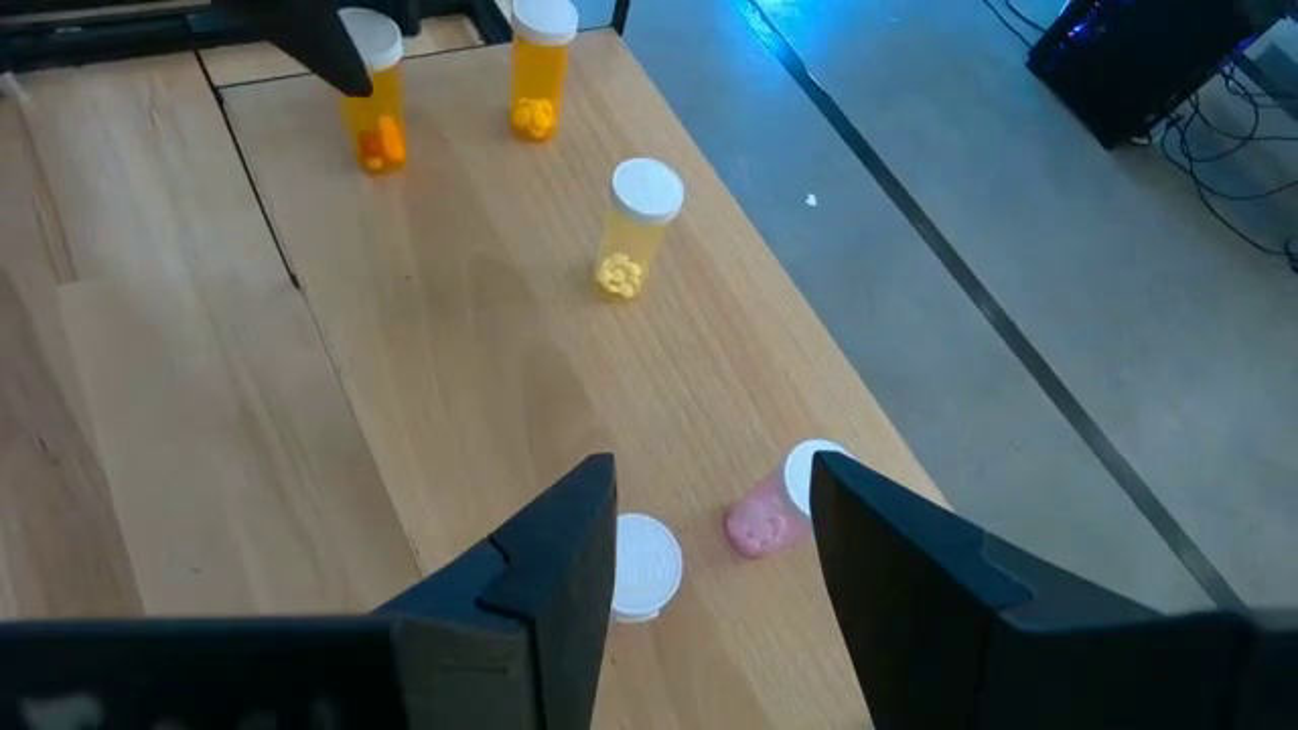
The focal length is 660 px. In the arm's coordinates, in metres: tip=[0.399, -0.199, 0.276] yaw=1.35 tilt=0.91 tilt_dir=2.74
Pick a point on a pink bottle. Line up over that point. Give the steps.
Pink bottle: pixel (761, 526)
Where the gripper would land: (641, 576)
Gap right in the image ≈ 0.053 m
Gap up in the image ≈ 0.031 m
Image right, in the arm's axes = (cos(yaw), sin(yaw)) = (cos(1.35), sin(1.35)) = (0.219, 0.976)
Image up, in the arm's axes = (-sin(yaw), cos(yaw)) = (-0.976, 0.219)
Move = gap right × image right + gap up × image up = 0.053 × (0.219, 0.976) + 0.031 × (-0.976, 0.219) = (-0.019, 0.059) m
Target = tip + move = (0.399, -0.199) + (-0.019, 0.059) = (0.380, -0.140) m
Distance to move = √((-0.019)² + 0.059²) = 0.062 m
Lined up to begin with (within 0.02 m)? 0.062 ≥ 0.02, so no
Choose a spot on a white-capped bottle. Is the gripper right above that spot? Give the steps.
White-capped bottle: pixel (643, 562)
Where the gripper would land: (641, 576)
Gap right in the image ≈ 0.000 m
Gap up in the image ≈ 0.003 m
Image right, in the arm's axes = (cos(yaw), sin(yaw)) = (cos(1.35), sin(1.35)) = (0.219, 0.976)
Image up, in the arm's axes = (-sin(yaw), cos(yaw)) = (-0.976, 0.219)
Move = gap right × image right + gap up × image up = 0.000 × (0.219, 0.976) + 0.003 × (-0.976, 0.219) = (-0.003, 0.001) m
Target = tip + move = (0.399, -0.199) + (-0.003, 0.001) = (0.396, -0.198) m
Distance to move = √((-0.003)² + 0.001²) = 0.003 m
Lined up (within 0.02 m)? 0.003 < 0.02, so yes
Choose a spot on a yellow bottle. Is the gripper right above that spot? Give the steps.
Yellow bottle: pixel (633, 228)
Where the gripper would land: (641, 576)
Gap right in the image ≈ -0.004 m
Gap up in the image ≈ 0.125 m
Image right, in the arm's axes = (cos(yaw), sin(yaw)) = (cos(1.35), sin(1.35)) = (0.219, 0.976)
Image up, in the arm's axes = (-sin(yaw), cos(yaw)) = (-0.976, 0.219)
Move = gap right × image right + gap up × image up = -0.004 × (0.219, 0.976) + 0.125 × (-0.976, 0.219) = (-0.123, 0.023) m
Target = tip + move = (0.399, -0.199) + (-0.123, 0.023) = (0.276, -0.176) m
Distance to move = √((-0.123)² + 0.023²) = 0.125 m
Lined up (within 0.02 m)? 0.125 ≥ 0.02, so no
